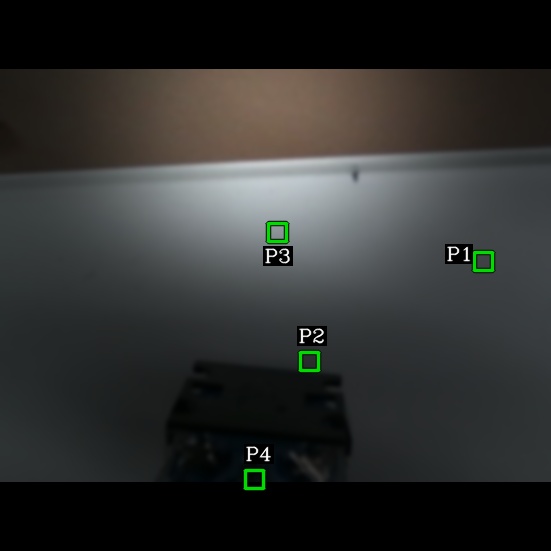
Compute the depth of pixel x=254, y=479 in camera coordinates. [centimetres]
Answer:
13.0
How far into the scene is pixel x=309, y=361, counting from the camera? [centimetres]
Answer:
18.4
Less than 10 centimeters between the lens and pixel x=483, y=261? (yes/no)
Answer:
no
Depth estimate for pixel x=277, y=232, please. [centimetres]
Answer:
18.4
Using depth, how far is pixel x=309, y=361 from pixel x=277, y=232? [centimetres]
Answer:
3.7
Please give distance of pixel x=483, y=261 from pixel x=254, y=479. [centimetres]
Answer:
8.3
